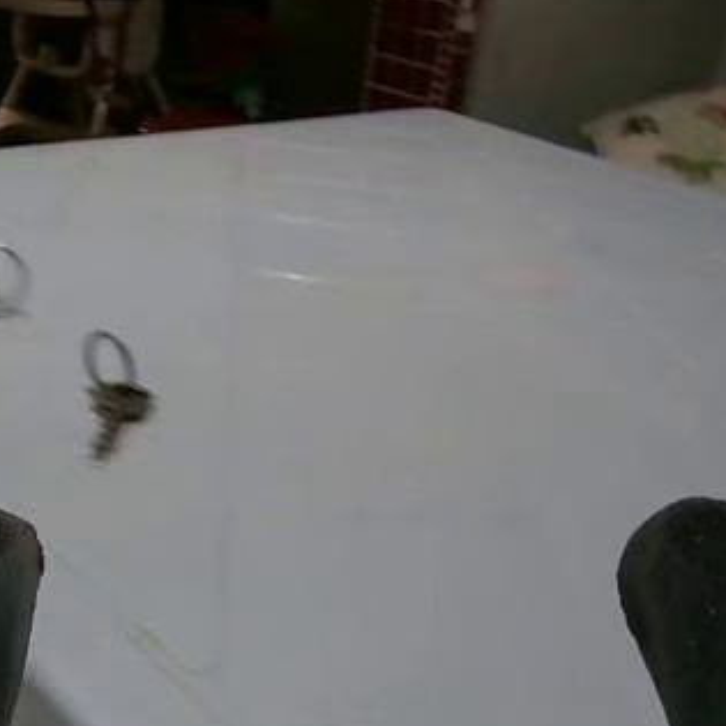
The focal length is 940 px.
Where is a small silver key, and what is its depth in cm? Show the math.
Location: (123, 404)
Opposite edges: (91, 398), (151, 393)
Size in the image = sqrt((151 - 91)**2 + (398 - 393)**2) = 60 px
True size ~ 2.3 cm
Distance from the camera = focal length * true size / size in the image = 940 * 2.3 / 60 = 36.0 cm
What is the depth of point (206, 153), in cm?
78.5
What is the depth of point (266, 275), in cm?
50.1
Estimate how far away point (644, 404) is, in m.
0.411
